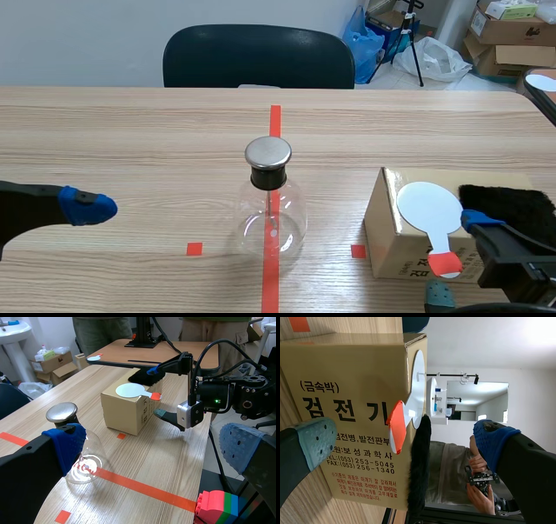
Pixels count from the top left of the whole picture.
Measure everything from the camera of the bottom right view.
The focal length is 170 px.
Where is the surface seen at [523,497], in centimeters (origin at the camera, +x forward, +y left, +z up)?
(7.4, -4.6, -3.5)

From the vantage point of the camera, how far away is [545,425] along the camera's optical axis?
7.525 ft

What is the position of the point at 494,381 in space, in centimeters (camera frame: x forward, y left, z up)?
(240.6, -106.1, 53.9)

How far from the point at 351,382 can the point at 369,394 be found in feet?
0.053

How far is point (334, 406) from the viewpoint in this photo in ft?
0.454

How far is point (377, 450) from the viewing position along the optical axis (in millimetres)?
154

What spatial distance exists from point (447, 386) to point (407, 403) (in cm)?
258.9

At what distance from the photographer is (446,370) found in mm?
2515

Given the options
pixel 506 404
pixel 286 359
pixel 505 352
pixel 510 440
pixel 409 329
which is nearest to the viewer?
pixel 510 440

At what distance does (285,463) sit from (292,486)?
0.51 inches

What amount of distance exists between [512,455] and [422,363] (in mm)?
118

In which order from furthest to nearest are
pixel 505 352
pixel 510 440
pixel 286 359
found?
pixel 505 352 > pixel 286 359 > pixel 510 440

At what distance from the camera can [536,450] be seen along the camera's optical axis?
6.8 cm

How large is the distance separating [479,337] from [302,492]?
190.2cm

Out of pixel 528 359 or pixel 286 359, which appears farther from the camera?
pixel 528 359

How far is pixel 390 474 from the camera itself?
0.167 metres

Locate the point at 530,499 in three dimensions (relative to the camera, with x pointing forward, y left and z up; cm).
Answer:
(6.9, -4.6, -3.3)

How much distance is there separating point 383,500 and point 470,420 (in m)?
2.594

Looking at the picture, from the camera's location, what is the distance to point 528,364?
219.1 centimetres

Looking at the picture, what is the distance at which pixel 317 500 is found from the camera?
0.633 feet

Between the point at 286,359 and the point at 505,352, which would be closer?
the point at 286,359

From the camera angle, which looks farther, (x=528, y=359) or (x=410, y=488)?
(x=528, y=359)

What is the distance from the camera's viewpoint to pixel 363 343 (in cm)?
11.5
